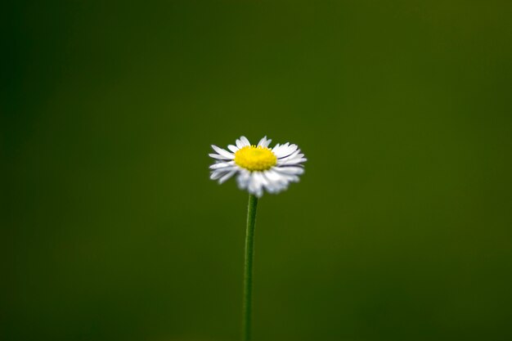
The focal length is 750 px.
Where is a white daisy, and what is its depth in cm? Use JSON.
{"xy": [258, 165], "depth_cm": 16.0}
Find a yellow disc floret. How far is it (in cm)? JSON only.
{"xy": [255, 158], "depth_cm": 16.1}
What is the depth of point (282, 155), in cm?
16.8
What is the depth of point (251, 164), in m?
0.160
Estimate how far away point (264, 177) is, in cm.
15.8
